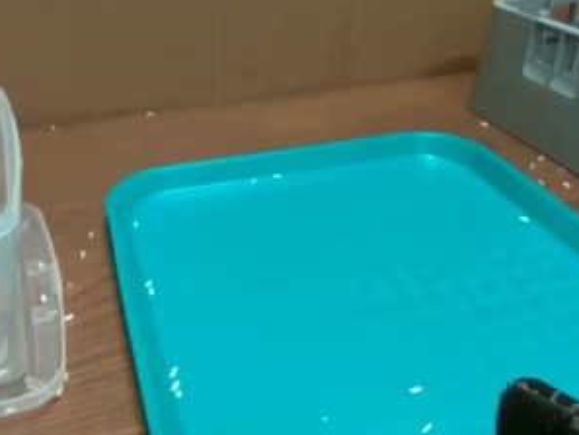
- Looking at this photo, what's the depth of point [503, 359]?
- 353 mm
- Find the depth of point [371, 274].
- 406 mm
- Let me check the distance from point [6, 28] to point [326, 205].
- 319 mm
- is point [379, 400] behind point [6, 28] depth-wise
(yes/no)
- no
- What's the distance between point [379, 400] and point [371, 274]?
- 100 mm
